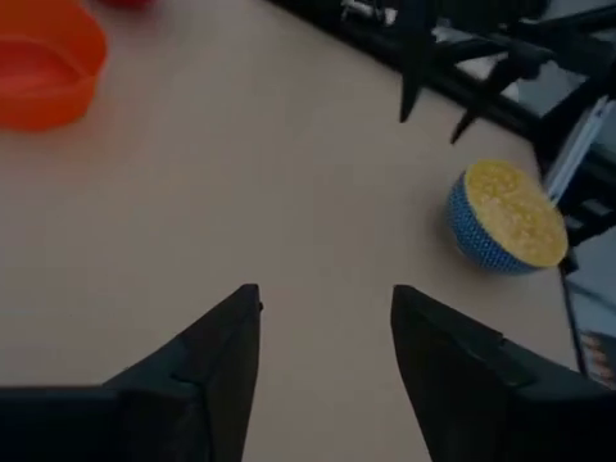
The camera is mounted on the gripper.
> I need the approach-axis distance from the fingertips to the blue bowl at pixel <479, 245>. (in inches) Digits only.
10.1
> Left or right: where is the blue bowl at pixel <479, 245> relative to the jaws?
right
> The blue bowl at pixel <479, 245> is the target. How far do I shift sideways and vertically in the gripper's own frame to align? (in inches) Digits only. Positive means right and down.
[6.2, 3.3]
